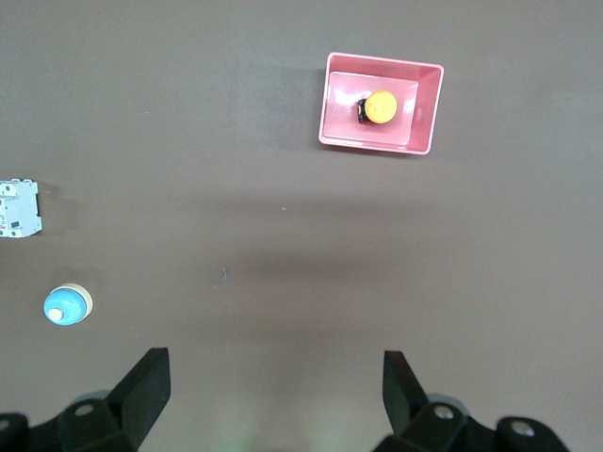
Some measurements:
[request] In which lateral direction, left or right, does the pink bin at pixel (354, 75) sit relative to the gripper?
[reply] Right.
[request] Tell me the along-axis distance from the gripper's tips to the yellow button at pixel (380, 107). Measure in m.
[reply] 0.300 m more.
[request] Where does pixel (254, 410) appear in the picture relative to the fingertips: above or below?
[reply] In the picture, pixel (254, 410) is below the fingertips.
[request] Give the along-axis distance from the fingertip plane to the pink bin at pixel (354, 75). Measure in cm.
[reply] Around 37.5 cm forward.
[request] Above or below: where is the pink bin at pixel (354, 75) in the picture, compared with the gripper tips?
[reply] The pink bin at pixel (354, 75) appears above the gripper tips in the picture.
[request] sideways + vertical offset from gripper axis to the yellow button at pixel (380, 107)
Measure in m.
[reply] Go 0.106 m to the right and 0.172 m up.
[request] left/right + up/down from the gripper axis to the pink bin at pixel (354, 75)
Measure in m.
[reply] The in-plane displacement from the gripper axis to the pink bin at pixel (354, 75) amounts to 0.086 m to the right and 0.231 m up.
